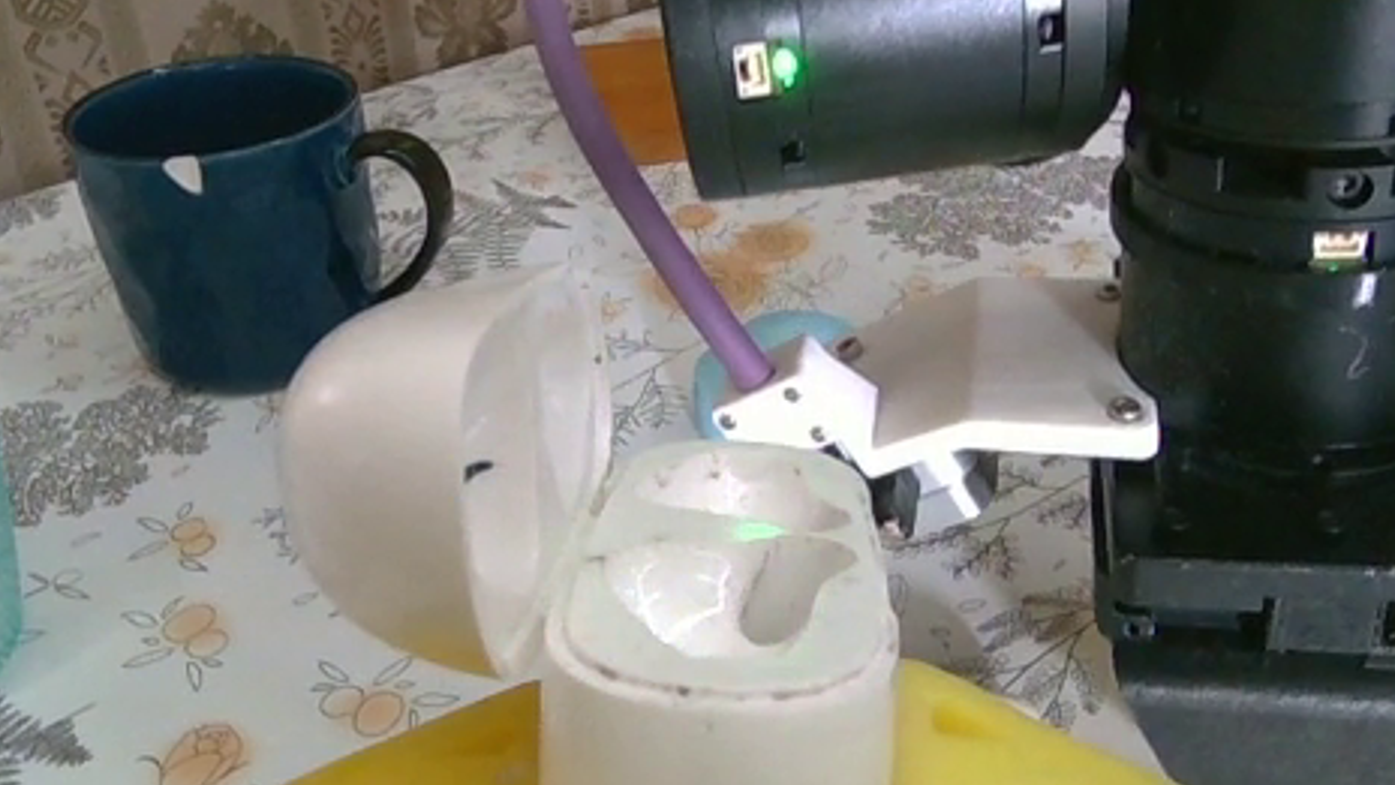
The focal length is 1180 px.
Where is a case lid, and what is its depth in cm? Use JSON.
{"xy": [443, 422], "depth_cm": 6.3}
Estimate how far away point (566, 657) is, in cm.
6.2
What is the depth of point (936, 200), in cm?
49.6
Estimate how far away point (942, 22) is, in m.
0.154
